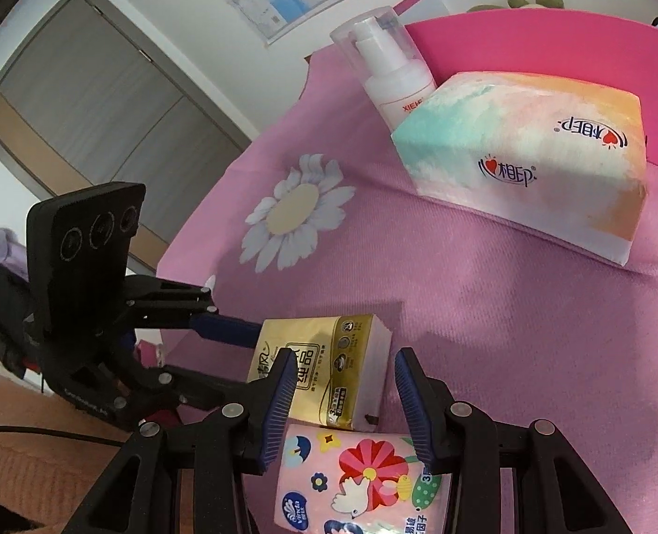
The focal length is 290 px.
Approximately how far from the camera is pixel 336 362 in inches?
4.77

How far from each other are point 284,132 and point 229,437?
1.451 ft

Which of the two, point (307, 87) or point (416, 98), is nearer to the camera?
point (416, 98)

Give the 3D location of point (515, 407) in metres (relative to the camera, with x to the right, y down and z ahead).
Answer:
(0.073, 0.055, 0.087)

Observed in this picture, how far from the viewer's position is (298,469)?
0.325ft

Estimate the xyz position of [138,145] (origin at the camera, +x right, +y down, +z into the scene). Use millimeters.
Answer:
(-915, -586, 1071)

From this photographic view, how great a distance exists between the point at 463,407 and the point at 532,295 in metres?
0.07

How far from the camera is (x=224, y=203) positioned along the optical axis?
39.6 cm

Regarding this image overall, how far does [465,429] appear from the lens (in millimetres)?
62

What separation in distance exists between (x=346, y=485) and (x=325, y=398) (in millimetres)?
39

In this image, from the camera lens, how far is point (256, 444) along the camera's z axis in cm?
6.6

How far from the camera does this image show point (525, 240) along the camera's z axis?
12.1 cm

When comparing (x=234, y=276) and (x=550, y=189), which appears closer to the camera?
(x=550, y=189)

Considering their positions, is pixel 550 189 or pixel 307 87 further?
pixel 307 87

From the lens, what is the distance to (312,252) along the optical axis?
0.21m

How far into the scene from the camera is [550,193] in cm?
8.9

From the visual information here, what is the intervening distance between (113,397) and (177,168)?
140.2cm

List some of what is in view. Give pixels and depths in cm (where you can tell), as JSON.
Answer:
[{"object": "white pump bottle", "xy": [392, 74], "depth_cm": 13.9}, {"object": "floral tissue pack", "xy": [359, 486], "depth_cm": 8.2}, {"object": "large pastel tissue pack", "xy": [528, 158], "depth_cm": 8.6}, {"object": "pink box", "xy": [533, 51]}]
